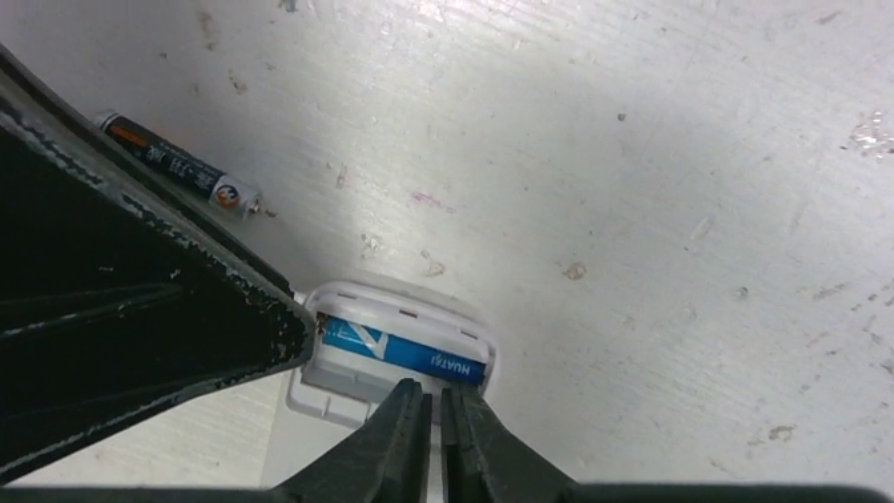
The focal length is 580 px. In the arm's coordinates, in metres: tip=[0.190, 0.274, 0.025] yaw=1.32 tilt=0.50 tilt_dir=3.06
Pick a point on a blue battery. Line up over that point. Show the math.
Blue battery: pixel (349, 335)
Where the gripper would land: (434, 386)
Offset right in the image ≈ -0.022 m
Offset up in the image ≈ 0.013 m
Image right, in the arm's axes = (cos(yaw), sin(yaw)) = (cos(1.32), sin(1.32)) = (0.248, 0.969)
Image up, in the arm's axes = (-sin(yaw), cos(yaw)) = (-0.969, 0.248)
Move = offset right × image right + offset up × image up = -0.022 × (0.248, 0.969) + 0.013 × (-0.969, 0.248) = (-0.018, -0.018) m
New position = tip + move = (0.190, 0.274) + (-0.018, -0.018) = (0.172, 0.256) m
Length of the move = √((-0.018)² + (-0.018)²) = 0.025 m
Lined up before moving (within 0.02 m)? 0.025 ≥ 0.02, so no
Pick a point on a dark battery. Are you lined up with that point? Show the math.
Dark battery: pixel (161, 156)
Where the gripper would land: (434, 386)
Offset right in the image ≈ -0.066 m
Offset up in the image ≈ 0.056 m
Image right, in the arm's axes = (cos(yaw), sin(yaw)) = (cos(1.32), sin(1.32)) = (0.248, 0.969)
Image up, in the arm's axes = (-sin(yaw), cos(yaw)) = (-0.969, 0.248)
Move = offset right × image right + offset up × image up = -0.066 × (0.248, 0.969) + 0.056 × (-0.969, 0.248) = (-0.071, -0.050) m
New position = tip + move = (0.190, 0.274) + (-0.071, -0.050) = (0.119, 0.224) m
Length of the move = √((-0.071)² + (-0.050)²) = 0.087 m
Lined up (within 0.02 m)? 0.087 ≥ 0.02, so no
